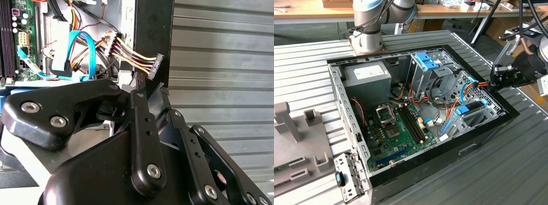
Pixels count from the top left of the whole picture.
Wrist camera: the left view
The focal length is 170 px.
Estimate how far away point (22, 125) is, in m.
0.063
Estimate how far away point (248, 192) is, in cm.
8.2
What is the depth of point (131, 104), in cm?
10.6
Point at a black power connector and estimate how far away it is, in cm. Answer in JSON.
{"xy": [156, 64], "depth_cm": 15.0}
